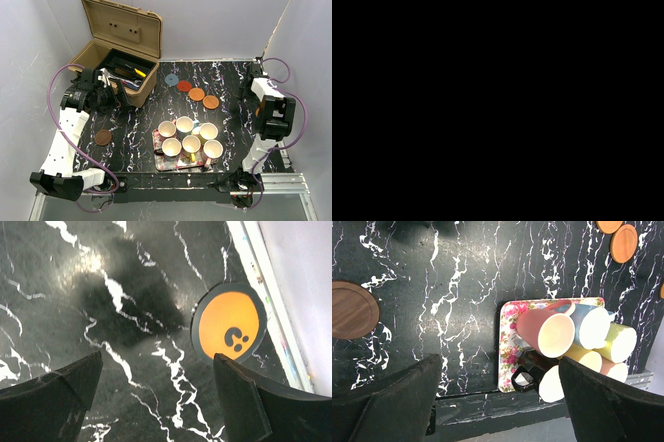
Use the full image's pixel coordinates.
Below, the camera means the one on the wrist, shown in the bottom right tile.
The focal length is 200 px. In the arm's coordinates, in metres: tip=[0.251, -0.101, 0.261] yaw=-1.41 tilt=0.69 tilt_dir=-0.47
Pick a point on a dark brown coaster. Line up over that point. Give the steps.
Dark brown coaster: pixel (343, 309)
Where the gripper would land: (441, 303)
Error right in the image ≈ -0.145 m
Error up in the image ≈ 0.003 m
Image right, in the arm's axes = (cos(yaw), sin(yaw)) = (cos(-1.41), sin(-1.41)) = (0.160, -0.987)
Image up, in the arm's axes = (-sin(yaw), cos(yaw)) = (0.987, 0.160)
Move = error right × image right + error up × image up = -0.145 × (0.160, -0.987) + 0.003 × (0.987, 0.160) = (-0.020, 0.144) m
Target = tip + move = (0.251, -0.101) + (-0.020, 0.144) = (0.231, 0.043) m
Distance to move = √((-0.020)² + 0.144²) = 0.145 m
Lined up already (within 0.02 m)? 0.145 ≥ 0.02, so no
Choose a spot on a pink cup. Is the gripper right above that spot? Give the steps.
Pink cup: pixel (546, 329)
Where the gripper would land: (441, 303)
Error right in the image ≈ 0.154 m
Error up in the image ≈ -0.039 m
Image right, in the arm's axes = (cos(yaw), sin(yaw)) = (cos(-1.41), sin(-1.41)) = (0.160, -0.987)
Image up, in the arm's axes = (-sin(yaw), cos(yaw)) = (0.987, 0.160)
Move = error right × image right + error up × image up = 0.154 × (0.160, -0.987) + (-0.039) × (0.987, 0.160) = (-0.014, -0.158) m
Target = tip + move = (0.251, -0.101) + (-0.014, -0.158) = (0.237, -0.259) m
Distance to move = √((-0.014)² + (-0.158)²) = 0.159 m
Lined up (within 0.02 m)? 0.159 ≥ 0.02, so no
